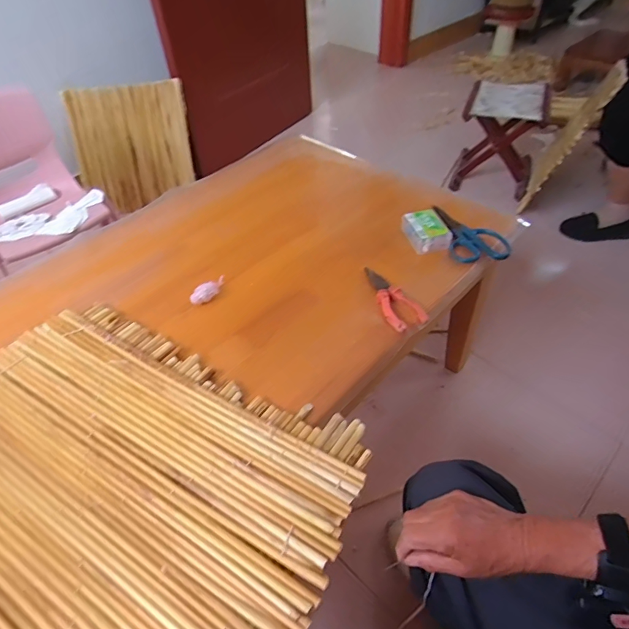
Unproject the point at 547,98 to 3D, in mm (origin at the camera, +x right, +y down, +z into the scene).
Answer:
(687, -637, 1310)

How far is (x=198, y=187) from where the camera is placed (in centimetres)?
86.2

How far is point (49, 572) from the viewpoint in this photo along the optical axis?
16.92 inches

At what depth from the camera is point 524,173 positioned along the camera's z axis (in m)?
1.419

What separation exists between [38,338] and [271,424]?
1.200 feet

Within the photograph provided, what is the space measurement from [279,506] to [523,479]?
0.697m

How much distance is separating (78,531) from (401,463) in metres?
0.711

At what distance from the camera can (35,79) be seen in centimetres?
145.1

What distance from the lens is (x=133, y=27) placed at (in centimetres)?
133.9

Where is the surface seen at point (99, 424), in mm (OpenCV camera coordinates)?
(-259, 133, 537)

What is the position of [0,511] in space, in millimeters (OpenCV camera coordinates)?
(-334, 209, 472)

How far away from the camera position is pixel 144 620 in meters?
0.397

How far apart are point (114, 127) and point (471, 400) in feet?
4.377

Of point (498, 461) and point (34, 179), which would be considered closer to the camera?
point (498, 461)

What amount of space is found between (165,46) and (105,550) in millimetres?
1409

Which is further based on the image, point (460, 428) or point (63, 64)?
point (63, 64)

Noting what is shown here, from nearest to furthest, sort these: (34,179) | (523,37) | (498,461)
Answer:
(498,461) → (34,179) → (523,37)

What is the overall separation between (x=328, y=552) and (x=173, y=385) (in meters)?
0.276

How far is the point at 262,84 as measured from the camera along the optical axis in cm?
194.4

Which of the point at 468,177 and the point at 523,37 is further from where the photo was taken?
the point at 523,37

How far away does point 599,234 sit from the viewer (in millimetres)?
1191

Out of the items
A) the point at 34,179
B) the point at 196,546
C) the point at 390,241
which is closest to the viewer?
the point at 196,546

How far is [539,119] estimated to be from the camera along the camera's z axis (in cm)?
129.0
